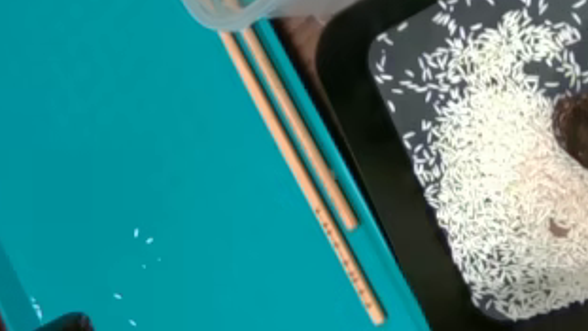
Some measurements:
From the viewpoint of this photo, pixel <2, 99> is 471 mm away.
Pixel <171, 84> has a depth from the camera of 394 mm.
A string stretched from pixel <301, 46> to pixel <207, 42> would measure 64 mm.
The camera sees pixel <216, 227> at a depth of 394 mm.
Measured from the camera, pixel <301, 46> is 347 mm away.
The depth of pixel <120, 218> is 432 mm.
Pixel <207, 42> sits 376 mm from the camera.
